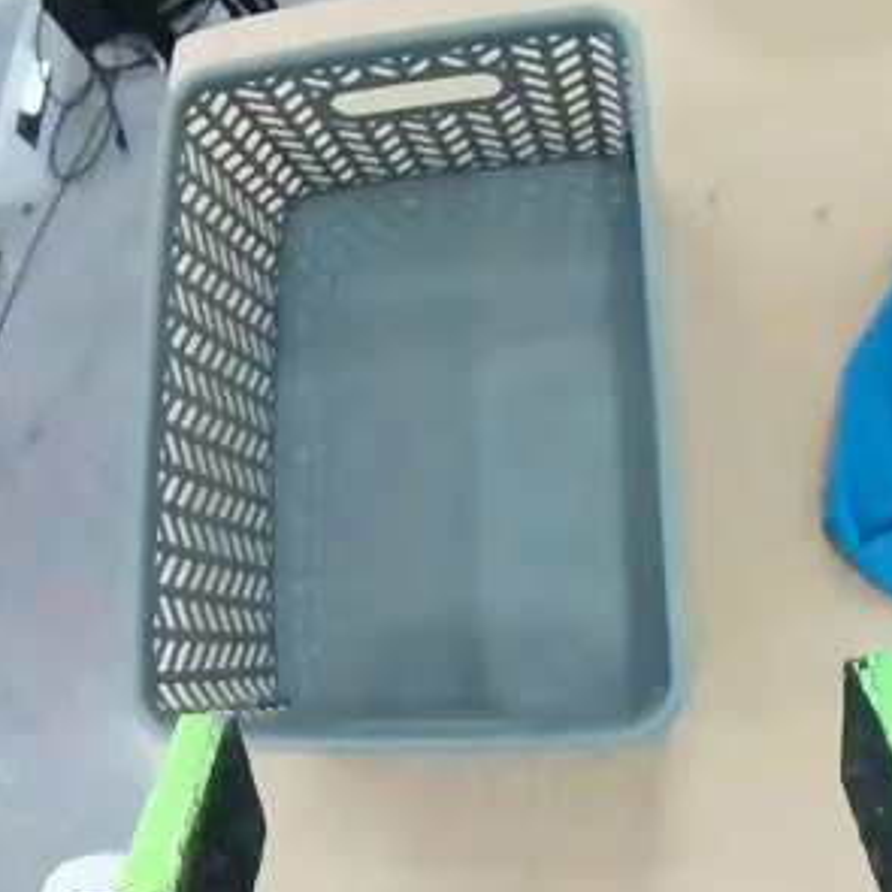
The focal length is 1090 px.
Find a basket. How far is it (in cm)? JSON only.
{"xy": [409, 539], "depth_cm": 53.5}
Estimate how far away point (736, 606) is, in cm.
50.4
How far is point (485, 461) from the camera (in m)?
0.538
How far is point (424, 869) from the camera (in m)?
0.496
